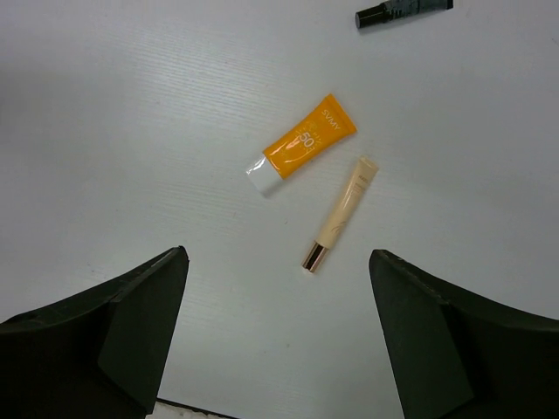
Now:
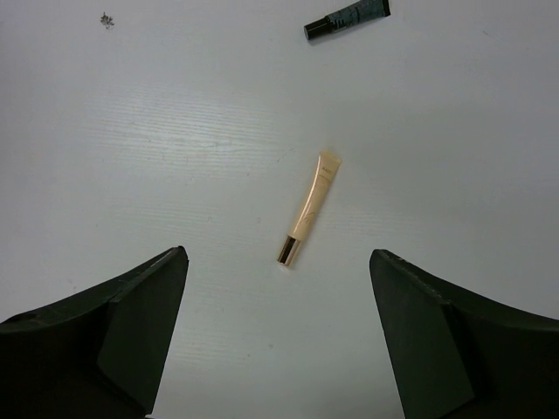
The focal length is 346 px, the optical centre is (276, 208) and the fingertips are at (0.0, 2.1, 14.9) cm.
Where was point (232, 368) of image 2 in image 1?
[249, 362]
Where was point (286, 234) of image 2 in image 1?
[314, 240]
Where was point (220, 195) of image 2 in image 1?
[247, 192]
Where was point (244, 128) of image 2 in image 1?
[278, 121]
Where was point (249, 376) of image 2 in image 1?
[264, 371]
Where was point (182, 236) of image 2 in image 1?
[204, 229]
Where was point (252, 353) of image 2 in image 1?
[269, 351]
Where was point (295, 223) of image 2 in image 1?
[324, 231]
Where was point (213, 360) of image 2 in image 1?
[230, 354]
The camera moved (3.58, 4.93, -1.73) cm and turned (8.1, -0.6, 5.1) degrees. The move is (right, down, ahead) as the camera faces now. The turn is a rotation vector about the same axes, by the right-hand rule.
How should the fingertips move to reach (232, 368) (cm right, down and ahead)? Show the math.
In image 1: (249, 362)
Lens distortion: small
With the camera's turn undone = (249, 362) rotated by (-8.1, 0.6, -5.1) degrees = (268, 427)
Disparity in y = 427 - 368 = 59 px
Pixels from centre = 427 - 208 = 219 px
Depth = (focal length * move down - pixels from centre * move ahead) / disparity = (346 * 4.93 - 219 * (-1.73)) / 59 = (1705.78 - (-378.87)) / 59 = 2084.65 / 59 = 35.3 cm
Right of the camera ≈ -4.5 cm
Down from the camera ≈ 16.6 cm
From the fingertips = (right, down, depth) - fingertips = (-4.5, 16.6, 35.3) - (0.0, 2.1, 14.9) = (-4.5, 14.5, 20.4) cm
If I closed now, would that point be between the fingertips? no
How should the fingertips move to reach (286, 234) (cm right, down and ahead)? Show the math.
In image 1: (314, 240)
Lens distortion: small
With the camera's turn undone = (314, 240) rotated by (-8.1, 0.6, -5.1) degrees = (324, 287)
Disparity in y = 287 - 234 = 53 px
Pixels from centre = 287 - 208 = 79 px
Depth = (focal length * move down - pixels from centre * move ahead) / disparity = (346 * 4.93 - 79 * (-1.73)) / 53 = (1705.78 - (-136.67)) / 53 = 1842.45 / 53 = 34.8 cm
Right of the camera = (x - centre x) * depth / focal length = (286 - 276) * 34.8 / 346 = 1.0 cm
Down from the camera = (y - centre y) * depth / focal length = (234 - 208) * 34.8 / 346 = 2.6 cm
From the fingertips = (right, down, depth) - fingertips = (1.0, 2.6, 34.8) - (0.0, 2.1, 14.9) = (1.0, 0.5, 19.9) cm
If I closed now, would that point be between the fingertips? no
